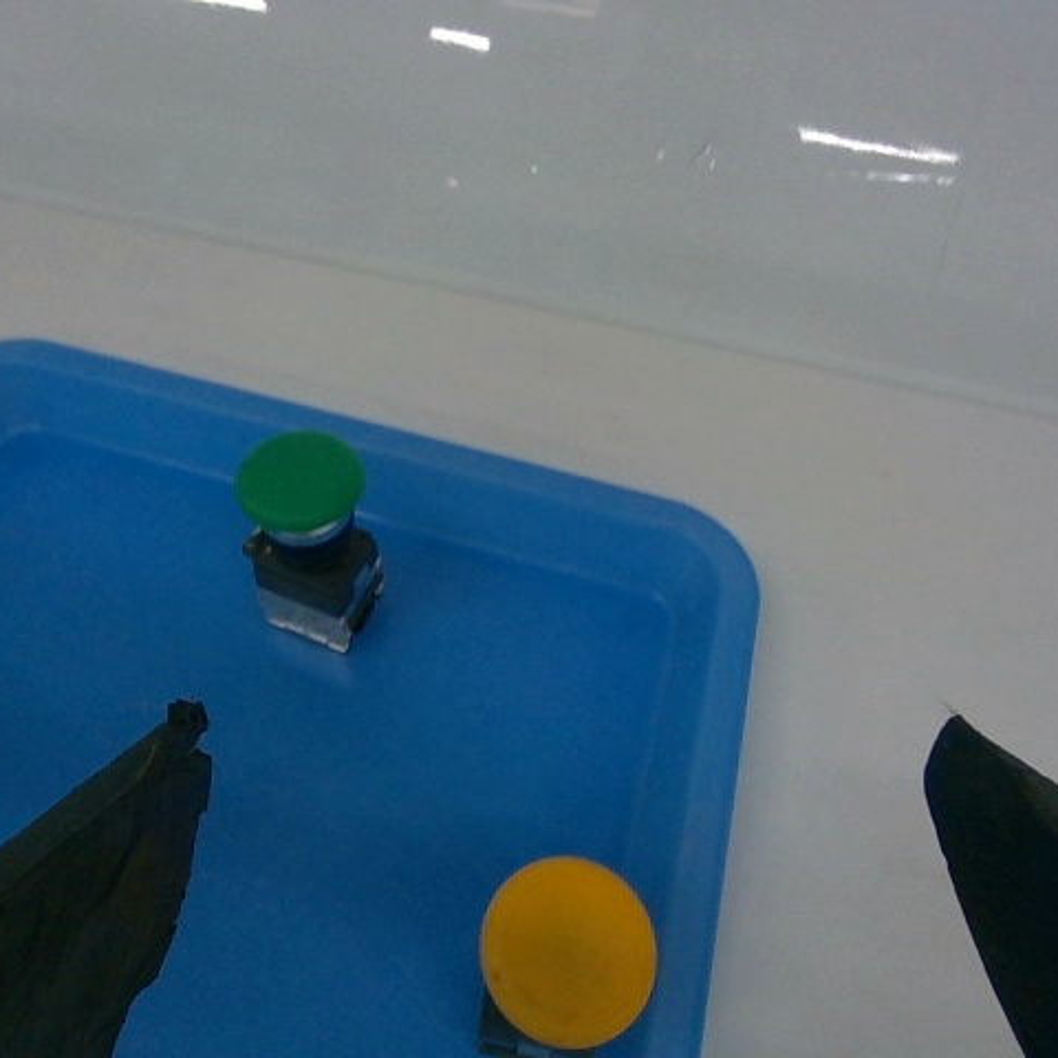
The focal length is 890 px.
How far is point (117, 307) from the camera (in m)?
0.445
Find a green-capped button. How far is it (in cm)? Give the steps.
Location: (300, 488)
Edge pixels: (234, 484), (364, 484)
Size in pixels = 364 − 234 = 130 px
Real size ≈ 4.0 cm
Depth = focal length × real size ÷ size in pixels = 890 × 4.0 ÷ 130 = 27.4 cm
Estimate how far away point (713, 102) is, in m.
0.403
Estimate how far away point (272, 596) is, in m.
0.308
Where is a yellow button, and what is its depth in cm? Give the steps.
Location: (565, 955)
Edge pixels: (479, 956), (657, 956)
Size in pixels = 657 − 479 = 178 px
Real size ≈ 4.0 cm
Depth = focal length × real size ÷ size in pixels = 890 × 4.0 ÷ 178 = 20.0 cm
